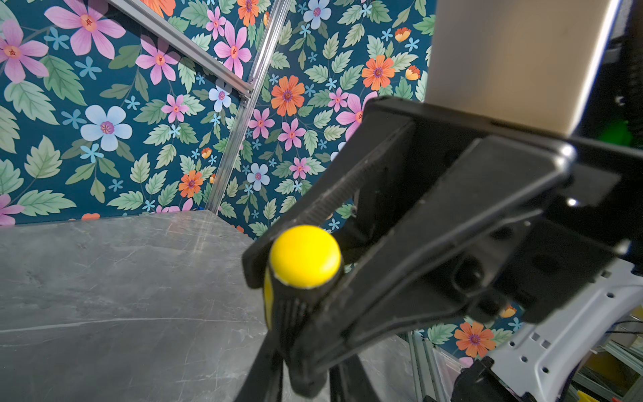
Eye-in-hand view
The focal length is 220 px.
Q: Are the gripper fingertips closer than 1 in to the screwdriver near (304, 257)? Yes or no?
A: No
